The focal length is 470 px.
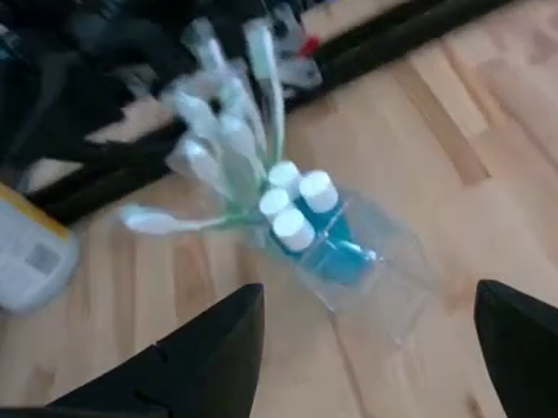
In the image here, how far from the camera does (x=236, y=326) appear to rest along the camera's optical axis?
3.32 inches

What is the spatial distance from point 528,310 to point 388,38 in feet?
1.599

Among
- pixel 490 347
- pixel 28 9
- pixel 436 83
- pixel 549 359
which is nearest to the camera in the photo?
pixel 549 359

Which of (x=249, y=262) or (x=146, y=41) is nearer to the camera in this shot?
(x=146, y=41)

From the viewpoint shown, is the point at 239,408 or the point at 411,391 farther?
the point at 411,391

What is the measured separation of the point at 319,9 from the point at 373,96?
22.0cm

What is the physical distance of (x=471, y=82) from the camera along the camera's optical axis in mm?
450

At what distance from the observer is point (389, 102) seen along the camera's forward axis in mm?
485

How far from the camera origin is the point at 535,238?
0.329 m

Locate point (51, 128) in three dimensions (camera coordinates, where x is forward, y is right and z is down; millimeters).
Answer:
(347, -154, -55)

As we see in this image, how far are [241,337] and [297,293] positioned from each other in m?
0.315

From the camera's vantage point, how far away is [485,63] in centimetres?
45.6

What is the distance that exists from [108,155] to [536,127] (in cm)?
44.5

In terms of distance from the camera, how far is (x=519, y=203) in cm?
35.2

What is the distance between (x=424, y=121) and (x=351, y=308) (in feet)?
0.654

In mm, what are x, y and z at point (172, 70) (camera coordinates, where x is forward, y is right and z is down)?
(325, -68, -91)

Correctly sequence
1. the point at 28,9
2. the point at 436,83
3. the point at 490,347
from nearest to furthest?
the point at 490,347 < the point at 28,9 < the point at 436,83

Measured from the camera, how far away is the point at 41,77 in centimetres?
35.1

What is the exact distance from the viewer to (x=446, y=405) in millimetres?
292

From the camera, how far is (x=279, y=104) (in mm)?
346

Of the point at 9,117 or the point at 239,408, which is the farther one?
the point at 9,117

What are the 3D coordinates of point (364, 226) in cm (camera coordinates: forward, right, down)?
(40.7, 7.5, 1.5)

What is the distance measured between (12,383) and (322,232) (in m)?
0.369
